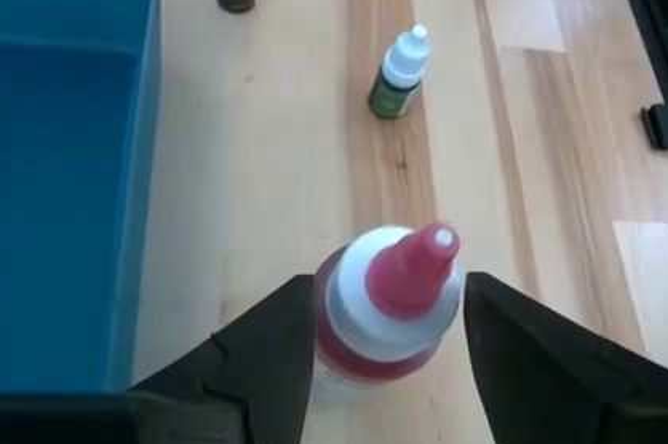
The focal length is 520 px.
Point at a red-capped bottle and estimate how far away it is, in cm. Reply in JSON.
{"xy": [387, 278], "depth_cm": 9.9}
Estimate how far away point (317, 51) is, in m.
0.257
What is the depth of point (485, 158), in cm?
24.9
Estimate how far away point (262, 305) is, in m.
0.089
